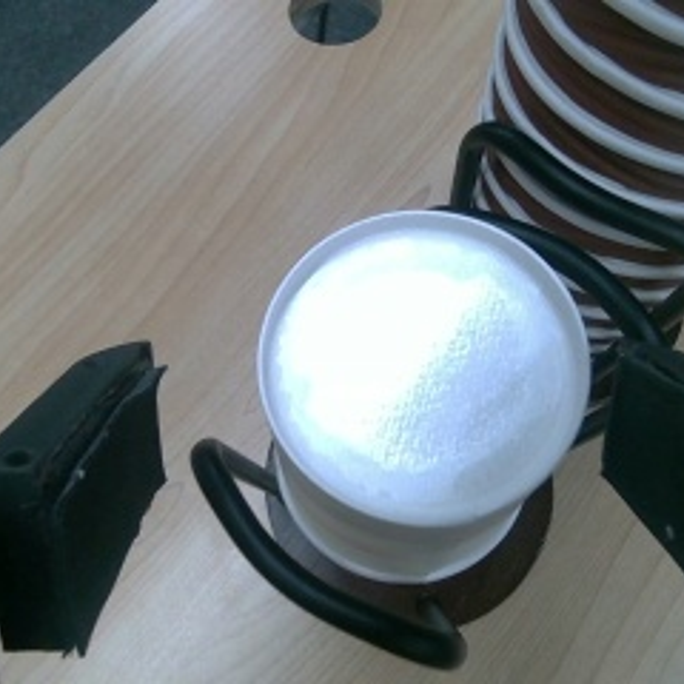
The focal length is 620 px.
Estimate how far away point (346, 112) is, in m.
0.302
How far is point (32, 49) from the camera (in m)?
1.065
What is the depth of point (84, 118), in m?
0.311
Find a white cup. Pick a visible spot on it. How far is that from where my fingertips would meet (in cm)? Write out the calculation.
Where the fingertips would meet: pixel (369, 383), depth ≈ 11.4 cm
White cup: pixel (423, 349), depth ≈ 10.9 cm
Ahead = object depth − fingertip depth = 10.9 − 11.4 = -0.5 cm
Right of the fingertips ≈ 0.9 cm
Down from the fingertips ≈ -0.6 cm
Straight-line distance = √(ahead² + right² + down²) = √((-0.5)² + 0.9² + (-0.6)²) = 1.2 cm
